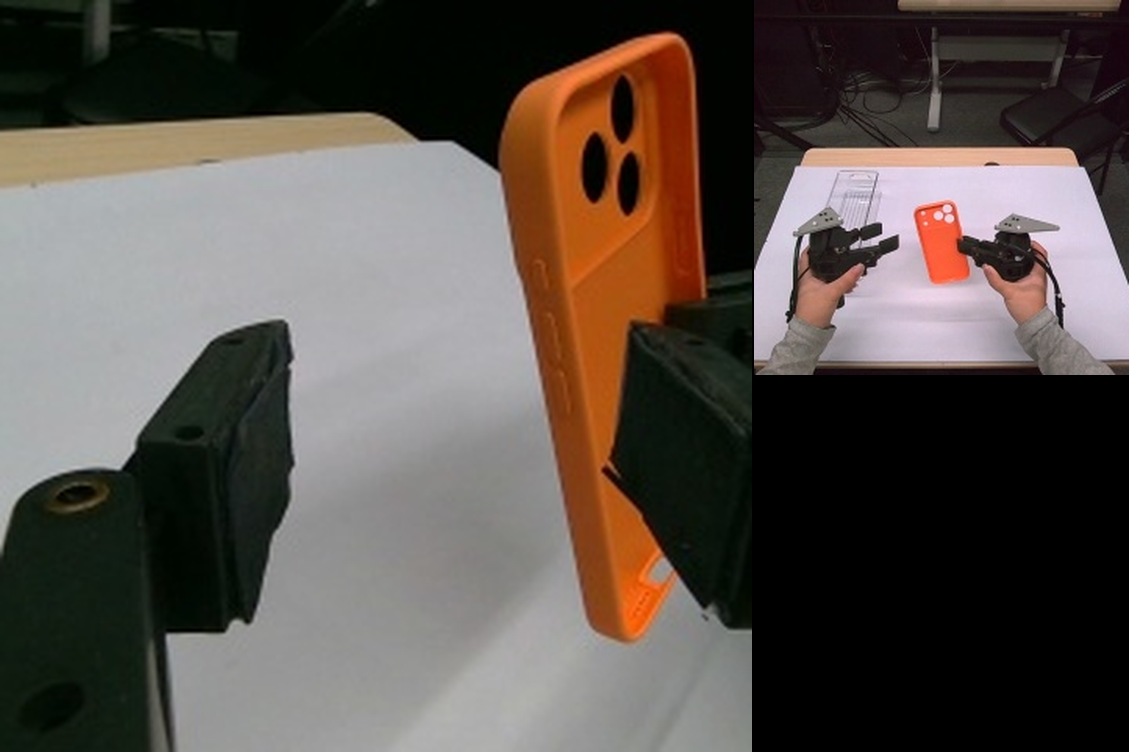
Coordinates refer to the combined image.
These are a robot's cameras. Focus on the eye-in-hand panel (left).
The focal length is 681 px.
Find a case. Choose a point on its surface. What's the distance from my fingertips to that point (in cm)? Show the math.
Where the fingertips would meet: pixel (474, 414), depth ≈ 11.2 cm
Case: pixel (602, 283), depth ≈ 17.1 cm
Forward = object depth − fingertip depth = 17.1 − 11.2 = 5.9 cm
Right of the fingertips ≈ 3.8 cm
Down from the fingertips ≈ -3.0 cm
Straight-line distance = √(forward² + right² + down²) = √(5.9² + 3.8² + (-3.0)²) = 7.6 cm
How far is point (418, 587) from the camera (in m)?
0.278
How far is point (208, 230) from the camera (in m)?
0.415
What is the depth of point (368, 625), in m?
0.259
